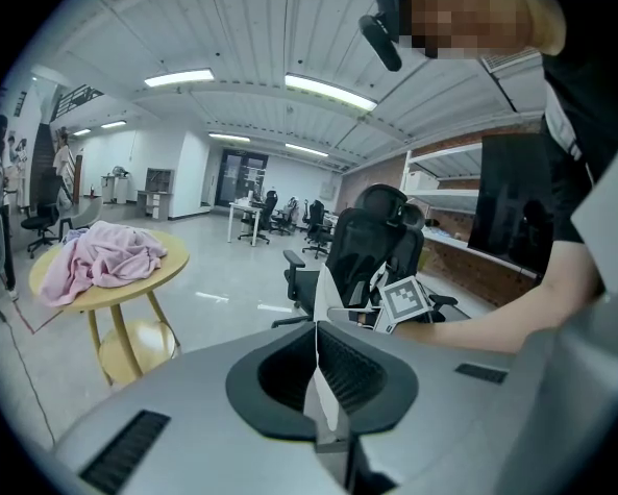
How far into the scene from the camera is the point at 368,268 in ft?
2.94

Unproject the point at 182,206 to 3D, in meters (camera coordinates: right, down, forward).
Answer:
(-3.609, -1.163, 3.770)

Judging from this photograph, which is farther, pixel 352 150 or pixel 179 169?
pixel 352 150

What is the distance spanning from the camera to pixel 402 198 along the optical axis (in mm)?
673

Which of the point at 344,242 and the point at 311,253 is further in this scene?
the point at 311,253

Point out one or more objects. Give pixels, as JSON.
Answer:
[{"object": "pink cloth", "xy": [105, 256]}, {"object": "round table", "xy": [140, 282]}]

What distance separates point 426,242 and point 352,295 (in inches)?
70.87

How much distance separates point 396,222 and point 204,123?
5.51 meters

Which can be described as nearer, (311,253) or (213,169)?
(311,253)

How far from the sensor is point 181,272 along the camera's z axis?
5.056ft

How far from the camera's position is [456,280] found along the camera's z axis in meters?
1.37

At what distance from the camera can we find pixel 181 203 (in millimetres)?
3676

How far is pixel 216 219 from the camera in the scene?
4.60 metres

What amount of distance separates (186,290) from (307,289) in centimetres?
124.7

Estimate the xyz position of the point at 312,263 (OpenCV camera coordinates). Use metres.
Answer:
(0.055, 0.286, 2.855)

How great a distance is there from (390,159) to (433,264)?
256.7 cm

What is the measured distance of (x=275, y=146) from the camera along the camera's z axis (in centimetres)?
432.5

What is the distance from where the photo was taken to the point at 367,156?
13.573 ft
